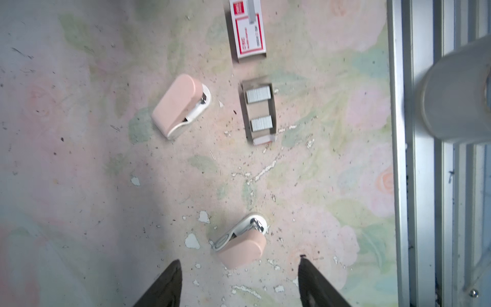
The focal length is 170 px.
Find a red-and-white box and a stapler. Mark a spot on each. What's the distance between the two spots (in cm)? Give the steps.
Red-and-white box: pixel (246, 13), depth ≈ 17.2 cm
Stapler: pixel (186, 99), depth ≈ 15.7 cm
Gap in the image plane ≈ 10.2 cm
Depth gap = 17.2 - 15.7 = 1.5 cm
Straight-line distance = √(gap in the image plane² + depth gap²) = √(10.2² + 1.5²) = 10.3 cm
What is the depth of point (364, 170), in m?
0.198
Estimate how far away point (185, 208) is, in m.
0.215
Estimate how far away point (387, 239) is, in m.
0.207
